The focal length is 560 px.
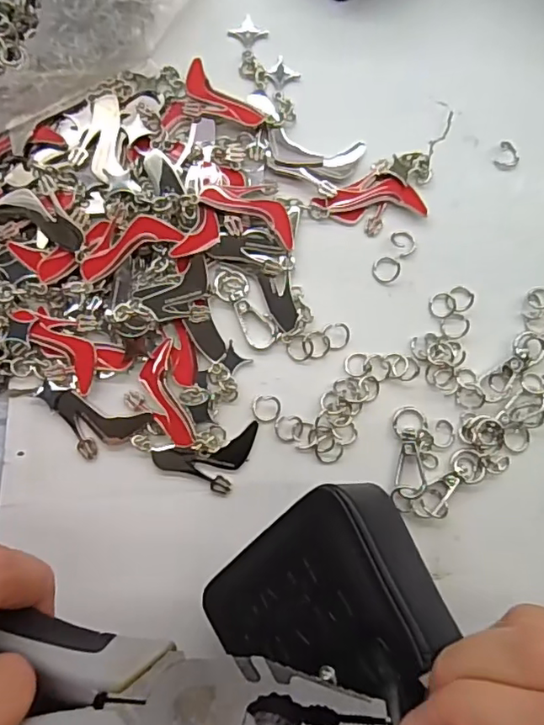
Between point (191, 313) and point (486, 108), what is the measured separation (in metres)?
0.177

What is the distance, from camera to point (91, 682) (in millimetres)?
149

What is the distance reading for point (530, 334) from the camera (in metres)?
0.257

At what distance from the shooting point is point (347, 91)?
10.64 inches

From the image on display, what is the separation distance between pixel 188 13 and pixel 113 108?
0.207 ft

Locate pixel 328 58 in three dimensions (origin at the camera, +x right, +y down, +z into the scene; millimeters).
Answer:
(28, -149, 272)

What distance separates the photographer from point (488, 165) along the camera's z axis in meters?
0.270

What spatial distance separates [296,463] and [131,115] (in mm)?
175

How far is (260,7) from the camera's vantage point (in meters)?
0.271

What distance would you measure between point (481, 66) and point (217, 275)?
169 millimetres

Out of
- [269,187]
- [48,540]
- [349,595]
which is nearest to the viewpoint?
[349,595]

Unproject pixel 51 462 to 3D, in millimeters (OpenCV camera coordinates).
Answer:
(-94, 42, 236)

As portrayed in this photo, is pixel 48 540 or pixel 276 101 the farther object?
pixel 276 101

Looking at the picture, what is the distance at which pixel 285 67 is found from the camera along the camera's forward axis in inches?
10.52

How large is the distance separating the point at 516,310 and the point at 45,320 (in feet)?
0.702

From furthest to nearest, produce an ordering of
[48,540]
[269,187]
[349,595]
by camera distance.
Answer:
[269,187] > [48,540] > [349,595]

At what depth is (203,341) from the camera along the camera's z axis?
0.807ft

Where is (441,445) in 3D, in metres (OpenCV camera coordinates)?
(0.076, 0.037, 0.250)

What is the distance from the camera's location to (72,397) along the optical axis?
0.238 metres

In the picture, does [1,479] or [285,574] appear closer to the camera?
[285,574]

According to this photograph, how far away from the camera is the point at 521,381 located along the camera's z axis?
0.257m

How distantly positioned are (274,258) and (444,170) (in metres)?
0.095
